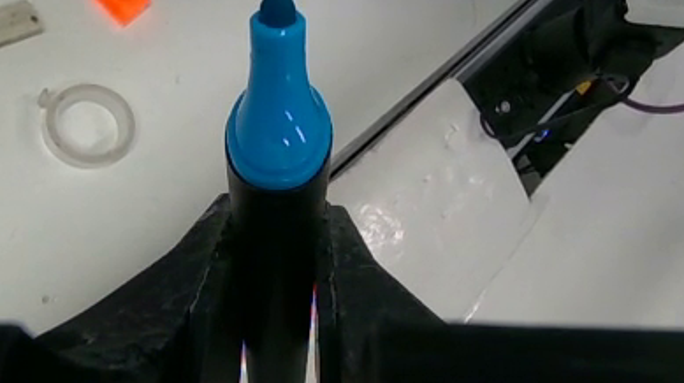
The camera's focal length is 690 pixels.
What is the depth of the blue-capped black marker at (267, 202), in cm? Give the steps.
Real span ≈ 1.5 cm
Opposite edges: (231, 202), (324, 202)
Span in the image = 324 − 231 = 93 px
Distance from the camera = focal length × real span ÷ span in the image = 690 × 1.5 ÷ 93 = 11.1 cm
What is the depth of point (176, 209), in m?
0.45
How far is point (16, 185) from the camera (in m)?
0.40
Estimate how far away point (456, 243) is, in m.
0.55
